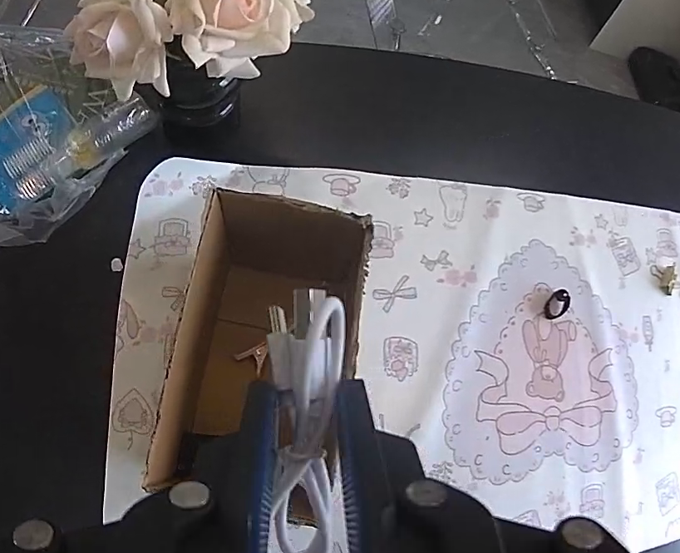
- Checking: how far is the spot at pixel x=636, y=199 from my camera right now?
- 55.1 centimeters
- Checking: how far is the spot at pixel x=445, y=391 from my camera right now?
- 43.8 centimeters
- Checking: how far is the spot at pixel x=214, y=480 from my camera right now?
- 8.6 centimeters
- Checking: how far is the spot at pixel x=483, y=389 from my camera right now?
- 44.3 centimeters
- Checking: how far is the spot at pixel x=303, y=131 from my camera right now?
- 50.0 centimeters
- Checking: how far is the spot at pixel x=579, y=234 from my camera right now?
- 51.7 centimeters
